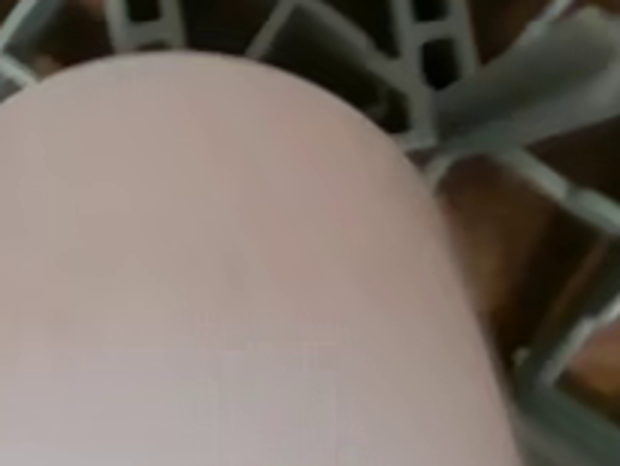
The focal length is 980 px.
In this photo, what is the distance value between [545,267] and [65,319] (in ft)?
0.422

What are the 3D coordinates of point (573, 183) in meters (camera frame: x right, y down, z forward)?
(0.047, -0.009, 0.189)

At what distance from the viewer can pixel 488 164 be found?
0.189 m

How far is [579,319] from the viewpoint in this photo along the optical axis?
18.0cm

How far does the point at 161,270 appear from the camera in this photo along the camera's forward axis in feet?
0.266

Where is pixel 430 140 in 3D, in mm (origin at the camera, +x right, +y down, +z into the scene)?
(20, -16, 175)

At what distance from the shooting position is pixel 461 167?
18.9cm

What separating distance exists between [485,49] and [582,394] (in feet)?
0.219

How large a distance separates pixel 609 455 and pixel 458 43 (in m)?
0.078

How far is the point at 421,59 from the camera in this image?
0.588ft

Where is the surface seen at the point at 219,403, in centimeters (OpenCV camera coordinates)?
(-0.7, 1.3, 7.4)

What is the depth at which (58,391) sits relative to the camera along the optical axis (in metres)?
0.075

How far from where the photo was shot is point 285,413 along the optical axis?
7.5cm

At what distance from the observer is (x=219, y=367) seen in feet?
0.249

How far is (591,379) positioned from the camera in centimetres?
19.3
